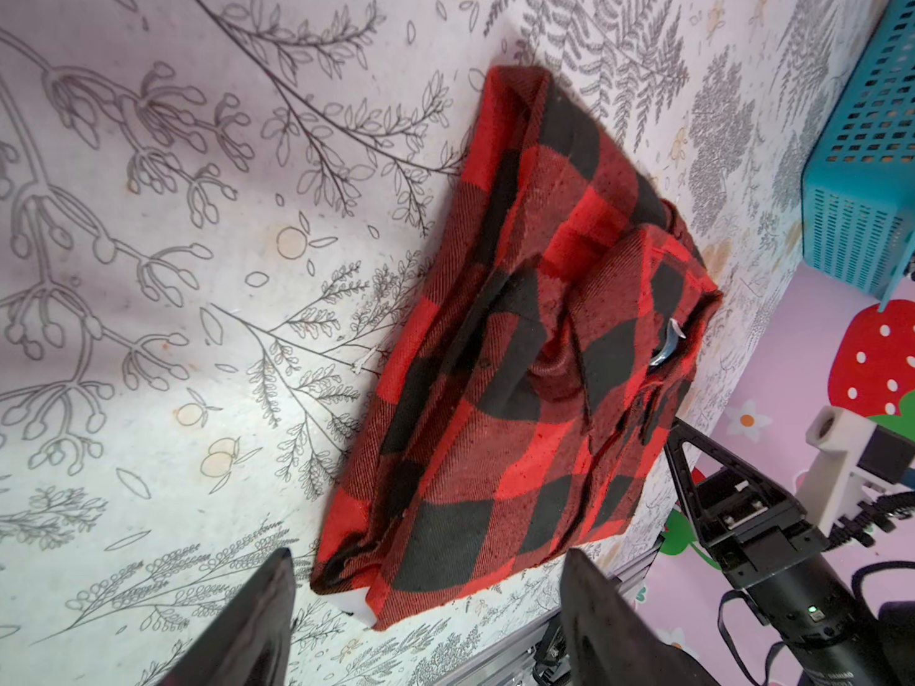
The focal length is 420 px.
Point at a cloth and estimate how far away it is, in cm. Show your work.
Pixel: (511, 441)
Opposite edges: (455, 597), (618, 150)
Size in the image = sqrt((618 - 455)^2 + (597 - 150)^2) = 476 px
True size ≈ 18.5 cm
Distance = focal length * true size / size in the image = 420 * 18.5 / 476 = 16.3 cm
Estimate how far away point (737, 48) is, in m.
0.252
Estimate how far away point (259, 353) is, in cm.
12.7
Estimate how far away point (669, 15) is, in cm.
19.7
